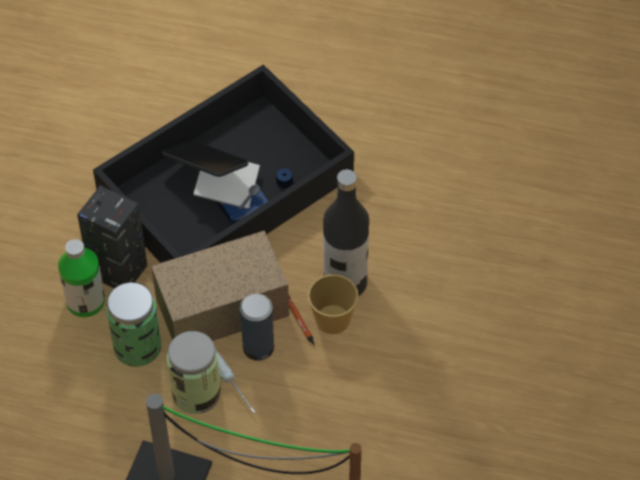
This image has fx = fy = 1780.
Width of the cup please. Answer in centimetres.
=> 8 centimeters.
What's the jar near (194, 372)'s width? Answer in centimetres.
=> 8 centimeters.
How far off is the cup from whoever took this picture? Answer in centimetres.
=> 304 centimeters.
